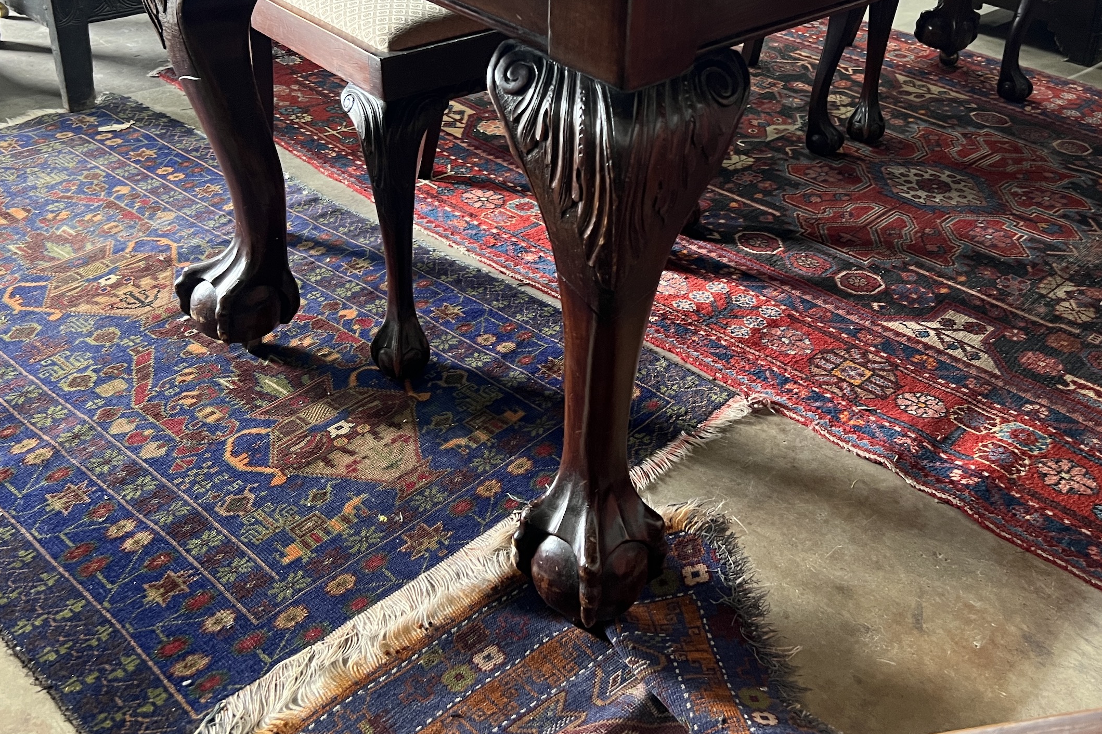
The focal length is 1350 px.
The distance from the diamond patterned upholstery at pixel (367, 8) to the ball and claw foot at pixel (590, 550) is 68 cm.
The true width of the ball and claw foot at pixel (590, 550) is 14 cm.
Looking through the camera, the diamond patterned upholstery at pixel (367, 8) is about 158 cm away.
